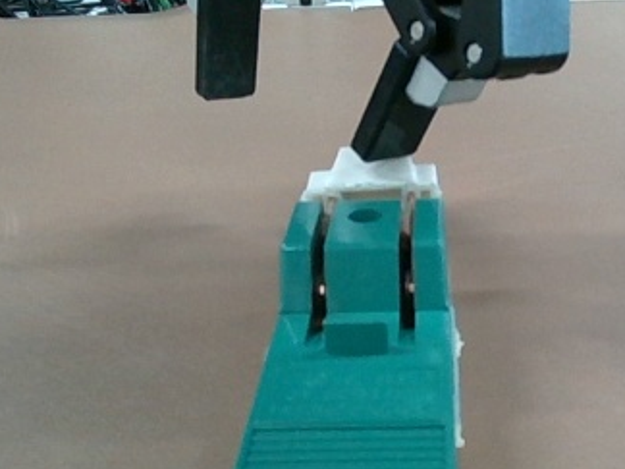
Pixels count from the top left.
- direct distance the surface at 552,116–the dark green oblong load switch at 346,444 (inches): 12.0
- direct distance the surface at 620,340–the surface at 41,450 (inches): 6.4
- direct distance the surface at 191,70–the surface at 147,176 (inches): 7.3
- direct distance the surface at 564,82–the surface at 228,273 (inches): 11.2
